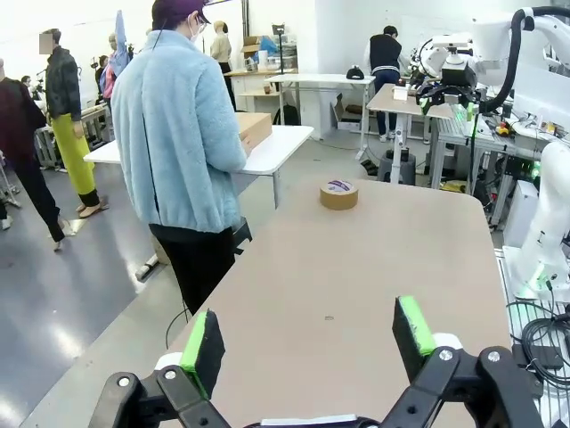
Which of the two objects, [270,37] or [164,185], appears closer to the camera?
[164,185]

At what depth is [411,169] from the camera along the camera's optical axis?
2.38 m

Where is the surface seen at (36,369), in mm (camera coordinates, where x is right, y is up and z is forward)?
(-1405, -863, 1297)

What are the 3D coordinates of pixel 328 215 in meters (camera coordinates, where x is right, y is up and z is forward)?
(0.121, 0.007, 0.865)

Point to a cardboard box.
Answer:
(254, 129)

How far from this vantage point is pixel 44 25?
9.887ft

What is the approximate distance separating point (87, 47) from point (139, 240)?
3559 mm

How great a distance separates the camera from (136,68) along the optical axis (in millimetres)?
737

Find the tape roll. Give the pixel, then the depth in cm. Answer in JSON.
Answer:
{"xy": [339, 193], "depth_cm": 85.4}

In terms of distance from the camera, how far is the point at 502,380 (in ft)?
0.24

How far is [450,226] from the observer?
30.73 inches

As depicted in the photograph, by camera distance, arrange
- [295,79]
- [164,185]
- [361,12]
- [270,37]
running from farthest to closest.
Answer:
1. [270,37]
2. [361,12]
3. [295,79]
4. [164,185]

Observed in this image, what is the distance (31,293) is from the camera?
5.981ft

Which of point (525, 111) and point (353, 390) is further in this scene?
point (525, 111)

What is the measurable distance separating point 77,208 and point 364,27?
4535 millimetres

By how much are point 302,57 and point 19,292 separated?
3.89 metres

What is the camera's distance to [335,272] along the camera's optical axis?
668mm

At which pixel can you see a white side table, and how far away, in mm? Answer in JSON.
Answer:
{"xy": [280, 147], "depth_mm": 1369}

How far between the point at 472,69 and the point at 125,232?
8.502 feet

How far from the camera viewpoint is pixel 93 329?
1.59 meters
